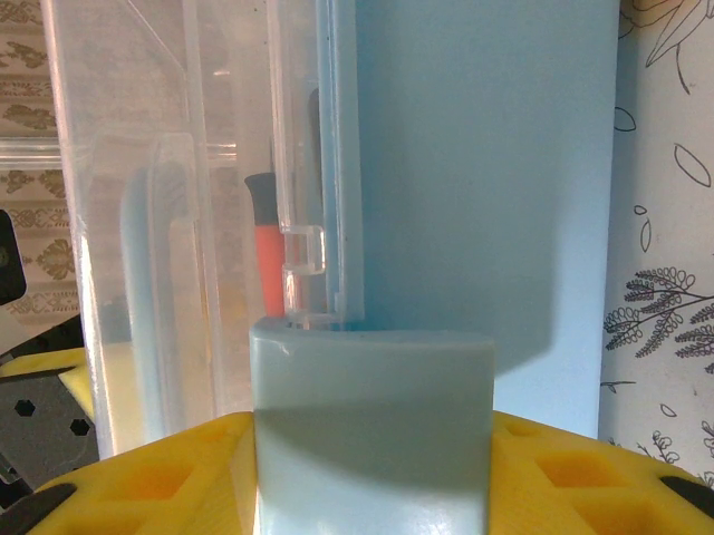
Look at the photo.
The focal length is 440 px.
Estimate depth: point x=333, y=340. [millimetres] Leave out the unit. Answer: 79
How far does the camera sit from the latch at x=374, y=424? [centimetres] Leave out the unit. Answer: 7.7
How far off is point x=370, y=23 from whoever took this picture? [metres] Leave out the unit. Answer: 0.086
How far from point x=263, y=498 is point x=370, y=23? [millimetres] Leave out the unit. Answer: 96
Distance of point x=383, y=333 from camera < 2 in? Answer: no
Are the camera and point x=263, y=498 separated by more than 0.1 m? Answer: no
